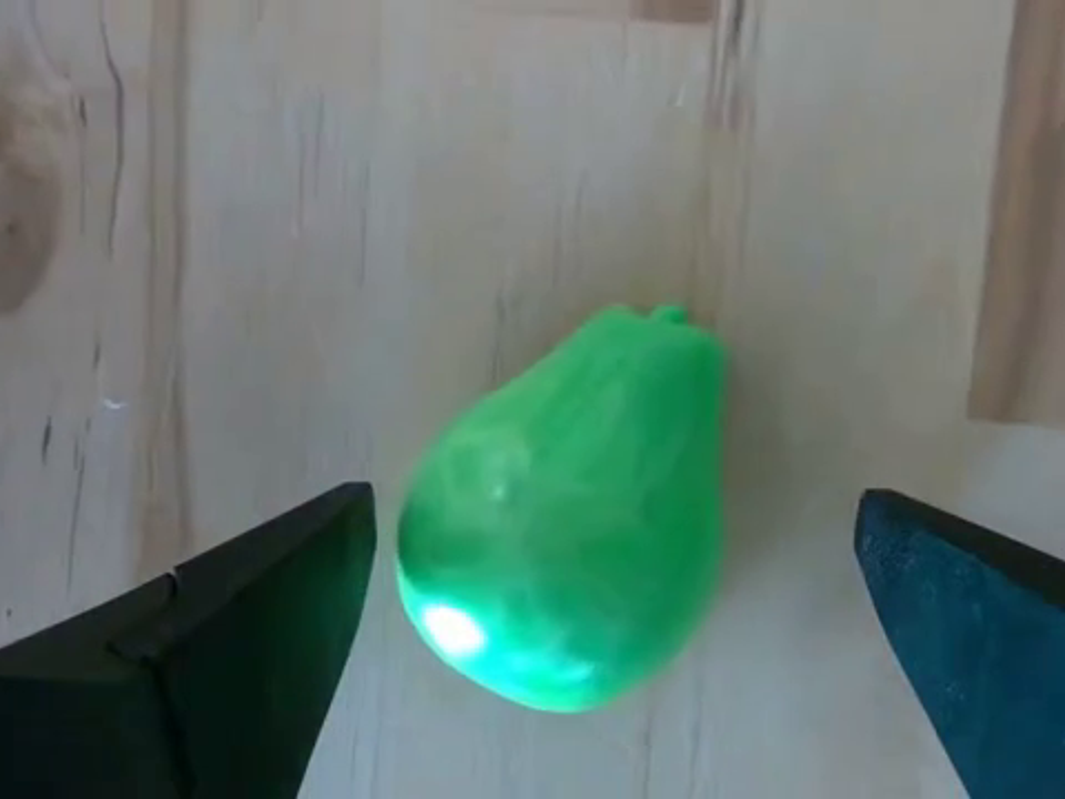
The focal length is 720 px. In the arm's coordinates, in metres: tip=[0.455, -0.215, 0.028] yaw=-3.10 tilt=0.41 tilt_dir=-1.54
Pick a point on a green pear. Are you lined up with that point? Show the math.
Green pear: at (569, 533)
Where the gripper would land: (616, 531)
Gap right in the picture: about -0.008 m
Gap up in the picture: about 0.002 m
Picture right, in the arm's axes = (cos(yaw), sin(yaw)) = (cos(-3.10), sin(-3.10)) = (-0.999, -0.042)
Picture up, in the arm's axes = (-sin(yaw), cos(yaw)) = (0.042, -0.999)
Move = gap right * picture right + gap up * picture up = -0.008 * (-0.999, -0.042) + 0.002 * (0.042, -0.999) = (0.008, -0.002) m
Goal = tip + move = (0.455, -0.215) + (0.008, -0.002) = (0.463, -0.217) m
Length of the move = sqrt(0.008^2 + (-0.002)^2) = 0.008 m
Lined up (within 0.02 m)? 0.008 < 0.02, so yes
